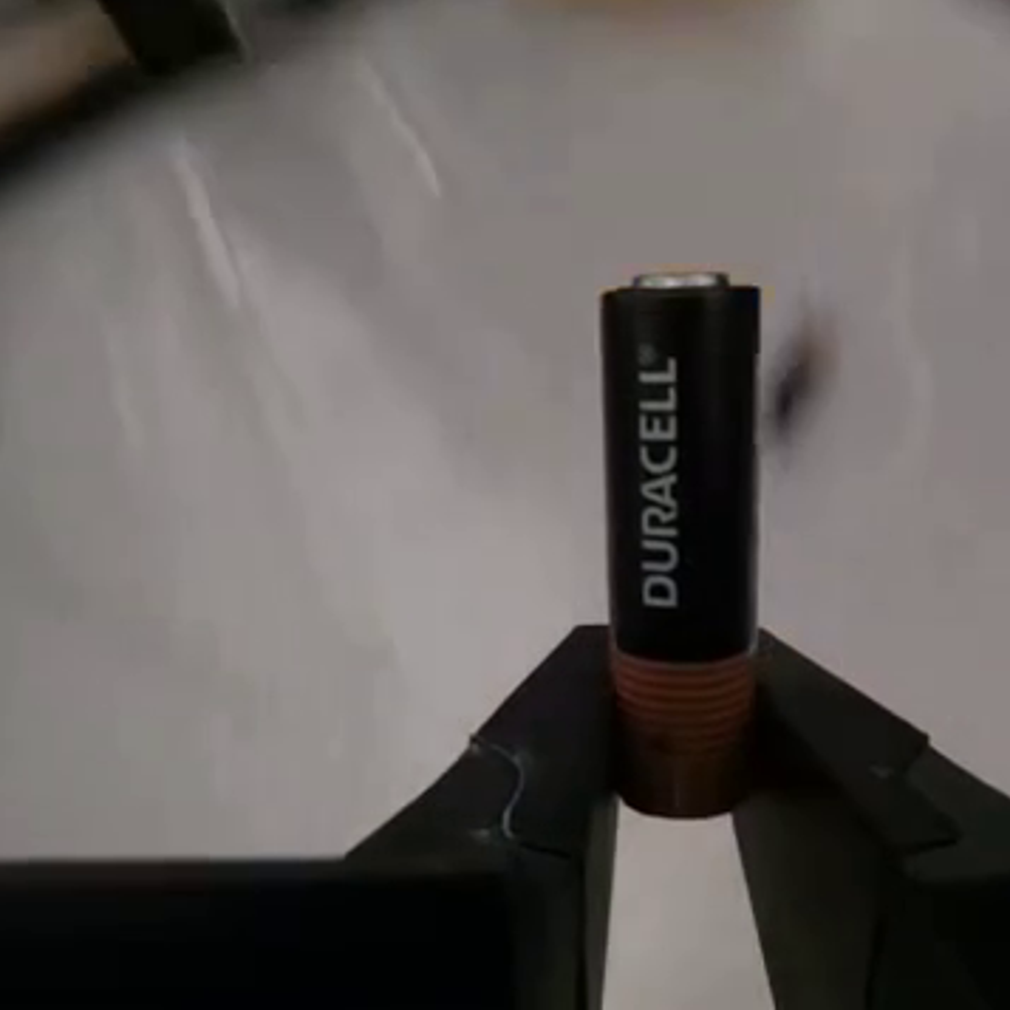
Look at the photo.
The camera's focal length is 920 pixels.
longest dimension the battery at x=680, y=321
Measure in meters. No need to be exact. Digits only.
Answer:
0.05
What's the distance to the battery at x=680, y=321 from the camera position? Measure in meters. No need to be exact. Digits only.
Answer:
0.07
I'm wondering whether the battery at x=680, y=321 is less wide than 0.03 metres.
Answer:
yes
